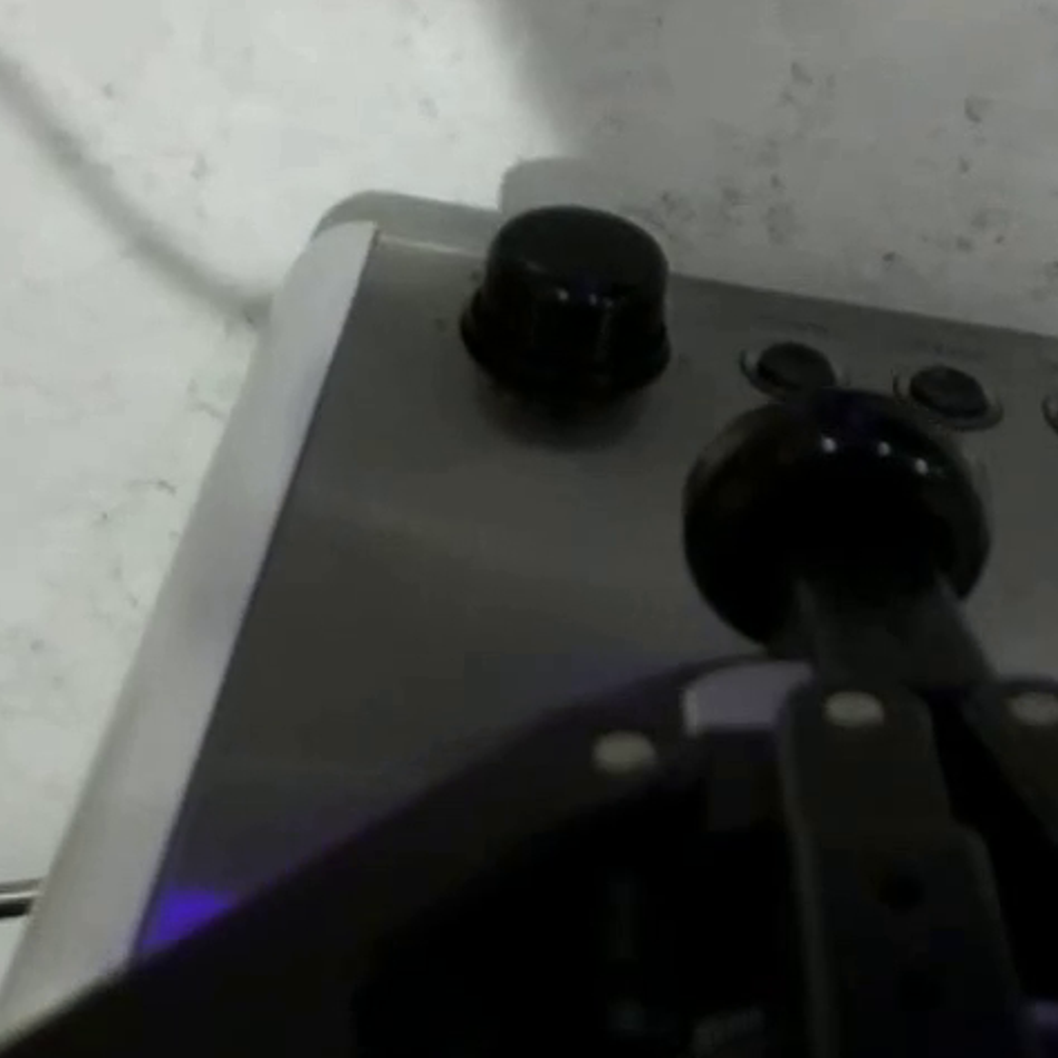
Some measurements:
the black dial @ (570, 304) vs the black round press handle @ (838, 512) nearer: The black round press handle.
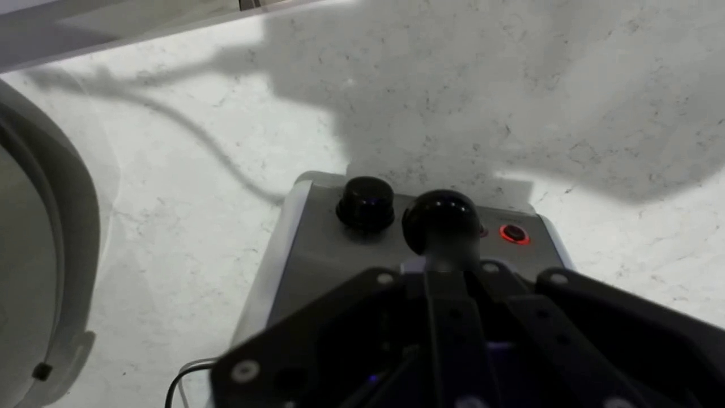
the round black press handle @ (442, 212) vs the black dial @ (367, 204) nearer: The round black press handle.
